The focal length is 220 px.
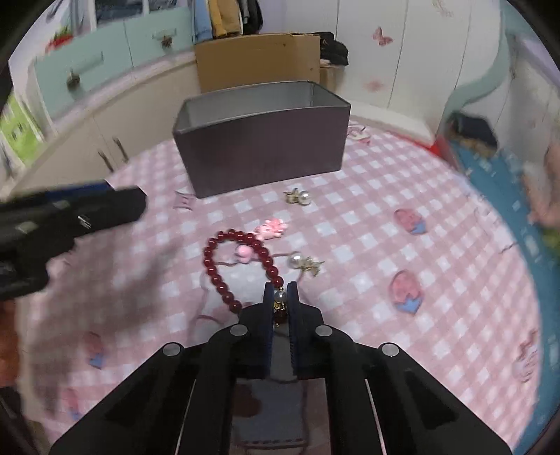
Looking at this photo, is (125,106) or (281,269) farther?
(125,106)

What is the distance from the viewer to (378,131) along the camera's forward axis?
0.259m

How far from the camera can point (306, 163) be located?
186mm

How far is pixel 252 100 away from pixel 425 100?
1.404 m

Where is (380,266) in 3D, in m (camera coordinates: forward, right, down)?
(0.140, 0.070, 0.022)

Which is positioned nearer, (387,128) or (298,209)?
(298,209)

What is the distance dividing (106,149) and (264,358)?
0.771 meters

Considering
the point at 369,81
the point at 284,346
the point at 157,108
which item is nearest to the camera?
the point at 284,346

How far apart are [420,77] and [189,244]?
1.515 m

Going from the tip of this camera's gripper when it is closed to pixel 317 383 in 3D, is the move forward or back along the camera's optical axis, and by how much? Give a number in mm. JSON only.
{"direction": "back", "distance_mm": 31}

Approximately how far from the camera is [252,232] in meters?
0.161

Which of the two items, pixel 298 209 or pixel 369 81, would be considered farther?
pixel 369 81

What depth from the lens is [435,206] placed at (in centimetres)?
17.3

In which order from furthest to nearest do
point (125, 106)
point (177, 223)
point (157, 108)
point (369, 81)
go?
point (369, 81)
point (157, 108)
point (125, 106)
point (177, 223)

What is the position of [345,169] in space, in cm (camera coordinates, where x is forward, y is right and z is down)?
(20.4, 6.5, -6.6)

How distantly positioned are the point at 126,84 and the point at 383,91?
1.399m

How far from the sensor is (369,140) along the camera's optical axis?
0.788 feet

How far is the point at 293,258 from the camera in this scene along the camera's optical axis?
5.76 inches

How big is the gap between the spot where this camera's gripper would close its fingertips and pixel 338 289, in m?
0.036

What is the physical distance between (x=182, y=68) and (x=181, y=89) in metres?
0.094

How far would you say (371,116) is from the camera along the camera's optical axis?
1.017m

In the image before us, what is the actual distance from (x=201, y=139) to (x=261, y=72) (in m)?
0.713

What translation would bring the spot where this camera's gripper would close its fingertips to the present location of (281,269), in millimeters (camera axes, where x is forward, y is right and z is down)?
(13, -1, -14)

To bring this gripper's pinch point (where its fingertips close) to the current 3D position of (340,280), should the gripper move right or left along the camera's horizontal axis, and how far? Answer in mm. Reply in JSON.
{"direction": "right", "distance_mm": 38}

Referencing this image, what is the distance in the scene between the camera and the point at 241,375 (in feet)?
0.218

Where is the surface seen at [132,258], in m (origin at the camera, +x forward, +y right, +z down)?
(0.149, -0.123, 0.020)

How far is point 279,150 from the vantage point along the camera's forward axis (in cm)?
16.8
